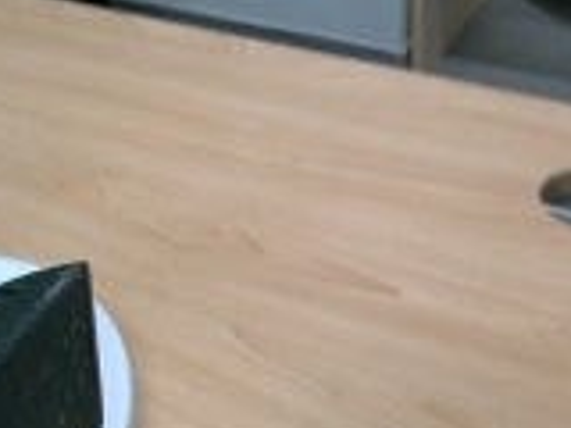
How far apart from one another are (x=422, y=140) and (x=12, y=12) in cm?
35.4

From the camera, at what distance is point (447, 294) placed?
343mm

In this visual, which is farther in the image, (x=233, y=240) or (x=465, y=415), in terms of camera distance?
(x=233, y=240)

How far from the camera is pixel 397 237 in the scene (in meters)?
0.38

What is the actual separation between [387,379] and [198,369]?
0.08 metres

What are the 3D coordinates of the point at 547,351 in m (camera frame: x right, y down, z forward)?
(0.109, 0.057, 0.313)

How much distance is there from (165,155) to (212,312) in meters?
0.13

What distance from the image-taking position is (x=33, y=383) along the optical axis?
0.268ft

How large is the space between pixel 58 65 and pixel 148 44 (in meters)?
0.06

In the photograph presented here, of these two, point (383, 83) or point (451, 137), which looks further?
point (383, 83)

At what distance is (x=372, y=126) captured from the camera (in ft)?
1.49

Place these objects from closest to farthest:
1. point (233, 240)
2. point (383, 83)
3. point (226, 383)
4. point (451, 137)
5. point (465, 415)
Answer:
point (465, 415)
point (226, 383)
point (233, 240)
point (451, 137)
point (383, 83)

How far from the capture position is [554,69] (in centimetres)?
155.3

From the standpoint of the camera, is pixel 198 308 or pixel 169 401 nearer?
pixel 169 401

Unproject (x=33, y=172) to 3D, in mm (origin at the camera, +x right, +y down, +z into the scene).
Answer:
(-140, -22, 446)

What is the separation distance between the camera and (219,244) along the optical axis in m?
0.38

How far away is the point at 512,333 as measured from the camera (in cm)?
32.2

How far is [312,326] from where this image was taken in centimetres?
33.6

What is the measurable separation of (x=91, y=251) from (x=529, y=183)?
0.23 meters

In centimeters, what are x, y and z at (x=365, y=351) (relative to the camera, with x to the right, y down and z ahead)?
(3.4, 5.8, 32.2)

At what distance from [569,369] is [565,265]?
0.06 metres

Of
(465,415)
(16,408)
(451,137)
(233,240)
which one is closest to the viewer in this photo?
(16,408)

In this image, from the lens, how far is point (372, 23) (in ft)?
4.99
